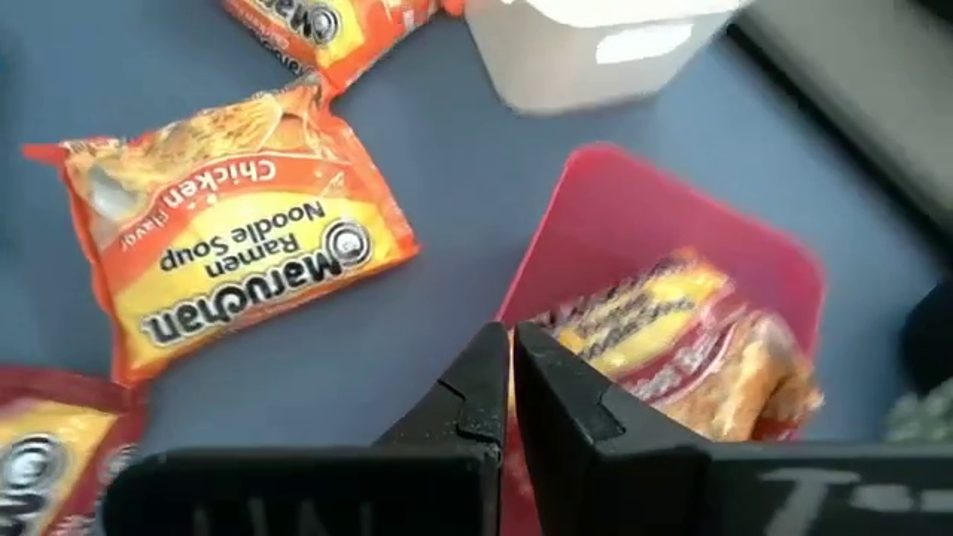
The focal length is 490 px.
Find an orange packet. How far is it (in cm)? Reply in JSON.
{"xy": [240, 216], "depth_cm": 20.2}
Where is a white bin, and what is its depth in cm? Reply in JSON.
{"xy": [577, 54], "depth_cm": 24.5}
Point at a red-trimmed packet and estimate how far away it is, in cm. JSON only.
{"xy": [70, 416], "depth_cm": 18.2}
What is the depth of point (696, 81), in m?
0.33
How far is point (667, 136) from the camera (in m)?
0.31
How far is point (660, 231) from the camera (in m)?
0.23
